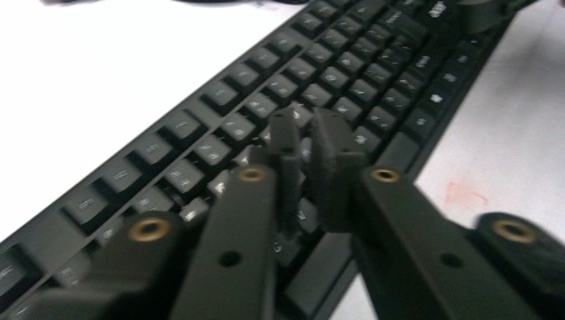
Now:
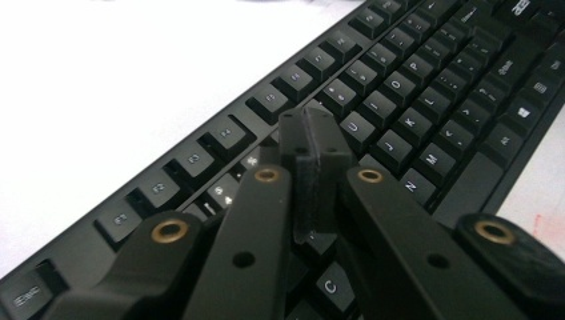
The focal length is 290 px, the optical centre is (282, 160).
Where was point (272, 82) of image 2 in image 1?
[222, 79]
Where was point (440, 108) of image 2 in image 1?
[368, 97]
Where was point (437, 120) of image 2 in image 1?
[366, 107]
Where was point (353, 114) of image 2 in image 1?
[295, 104]
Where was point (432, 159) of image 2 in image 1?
[360, 139]
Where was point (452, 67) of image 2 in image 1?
[378, 62]
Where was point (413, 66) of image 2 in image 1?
[345, 61]
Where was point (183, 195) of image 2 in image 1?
[144, 180]
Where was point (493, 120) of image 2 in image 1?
[413, 105]
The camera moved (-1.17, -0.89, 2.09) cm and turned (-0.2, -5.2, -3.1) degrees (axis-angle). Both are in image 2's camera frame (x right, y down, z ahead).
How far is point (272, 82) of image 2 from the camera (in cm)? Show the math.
Match in image 1: (222, 79)
Lens distortion: small
With the camera's turn undone = (222, 79) rotated by (0.2, 5.2, 3.1) degrees = (253, 77)
Shift in x = 253 - 272 = -19 px
Pixels from centre = 253 - 282 = -29 px
Depth = (focal length · move right - pixels from centre · move ahead) / shift = (290 · (-1.17) - (-29) · 2.09) / (-19) = (-339.3 - (-60.61)) / (-19) = -278.69 / (-19) = 14.7 cm
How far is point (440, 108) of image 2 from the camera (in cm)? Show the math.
Match in image 1: (368, 97)
Lens distortion: small
With the camera's turn undone = (368, 97) rotated by (0.2, 5.2, 3.1) degrees = (401, 100)
Shift in x = 401 - 440 = -39 px
Pixels from centre = 401 - 282 = 119 px
Depth = (focal length · move right - pixels from centre · move ahead) / shift = (290 · (-1.17) - 119 · 2.09) / (-39) = (-339.3 - 248.71) / (-39) = -588.01 / (-39) = 15.1 cm
